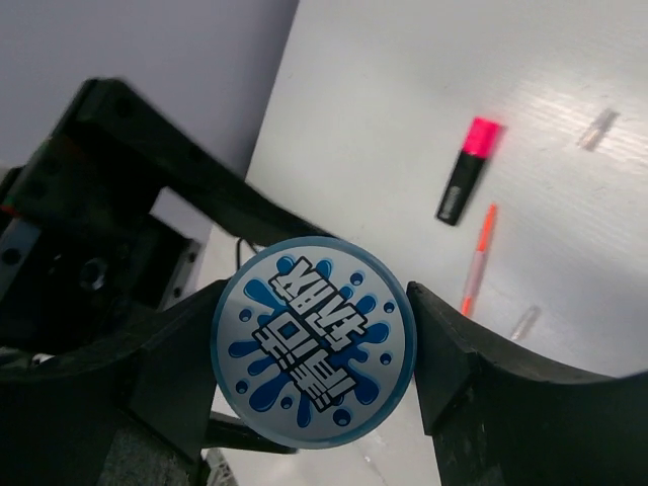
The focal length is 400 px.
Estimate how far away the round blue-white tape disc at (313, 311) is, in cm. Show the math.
Real size ≈ 6.1 cm
Opposite edges: (313, 237), (313, 448)
Size in the image = 448 − 237 = 211 px
Depth = focal length × real size ÷ size in the image = 400 × 6.1 ÷ 211 = 11.6 cm
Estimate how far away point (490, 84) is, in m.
0.367
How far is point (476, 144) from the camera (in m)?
0.365
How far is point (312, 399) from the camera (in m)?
0.114
